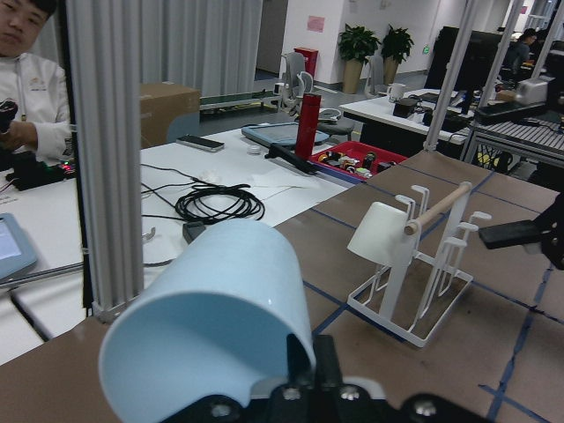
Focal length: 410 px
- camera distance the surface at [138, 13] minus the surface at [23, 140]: -730mm
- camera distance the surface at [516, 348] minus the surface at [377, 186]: -497mm
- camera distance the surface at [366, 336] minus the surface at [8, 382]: 139mm
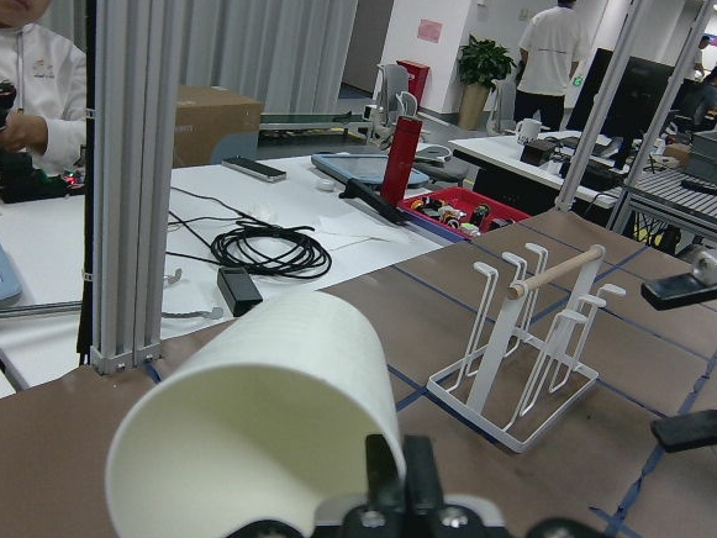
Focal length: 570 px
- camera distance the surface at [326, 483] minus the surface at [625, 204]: -1758mm
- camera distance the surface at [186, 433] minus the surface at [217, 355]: 32mm
